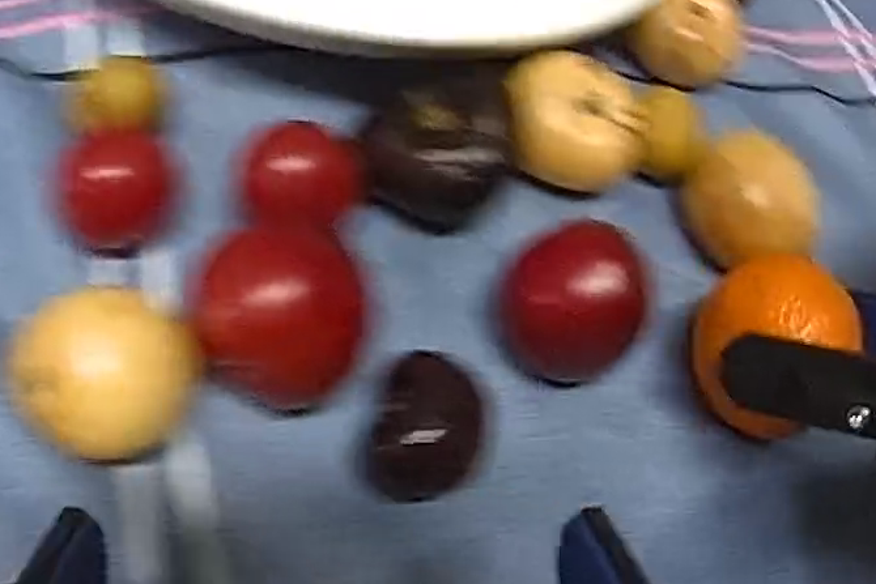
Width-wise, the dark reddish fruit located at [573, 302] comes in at 4 cm.
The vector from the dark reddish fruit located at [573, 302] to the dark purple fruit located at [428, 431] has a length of 5 cm.
